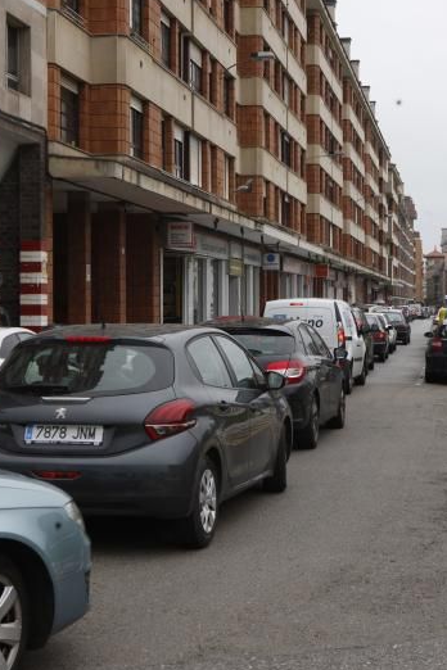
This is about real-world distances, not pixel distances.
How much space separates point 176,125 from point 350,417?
15.9m

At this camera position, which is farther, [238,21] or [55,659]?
[238,21]

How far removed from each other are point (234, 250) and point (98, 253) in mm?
12582

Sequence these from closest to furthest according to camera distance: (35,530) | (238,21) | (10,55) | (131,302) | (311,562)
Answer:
1. (35,530)
2. (311,562)
3. (10,55)
4. (131,302)
5. (238,21)

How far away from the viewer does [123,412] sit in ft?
20.7

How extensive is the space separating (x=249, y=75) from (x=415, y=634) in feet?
120

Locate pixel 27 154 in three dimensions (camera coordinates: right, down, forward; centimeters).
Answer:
(-390, -359, 2043)

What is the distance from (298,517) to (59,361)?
2.27 metres

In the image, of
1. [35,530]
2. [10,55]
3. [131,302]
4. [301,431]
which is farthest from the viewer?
[131,302]

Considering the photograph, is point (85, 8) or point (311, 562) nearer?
point (311, 562)

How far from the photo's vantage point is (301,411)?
1145 centimetres

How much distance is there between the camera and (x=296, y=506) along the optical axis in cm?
819

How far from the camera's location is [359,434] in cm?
1321

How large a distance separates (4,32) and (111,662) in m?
16.5

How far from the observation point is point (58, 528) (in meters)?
4.29

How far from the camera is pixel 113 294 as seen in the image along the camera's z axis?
25.3m

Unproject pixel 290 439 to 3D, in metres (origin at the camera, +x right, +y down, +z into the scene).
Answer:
(0.64, 1.00, 9.83)

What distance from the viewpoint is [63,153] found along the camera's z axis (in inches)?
827

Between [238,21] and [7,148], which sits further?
[238,21]

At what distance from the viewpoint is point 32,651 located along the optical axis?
456 centimetres

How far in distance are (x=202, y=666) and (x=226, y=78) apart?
33789 mm

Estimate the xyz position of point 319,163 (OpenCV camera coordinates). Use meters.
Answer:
(5.20, -9.31, 55.55)

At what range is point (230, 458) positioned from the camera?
23.5 feet
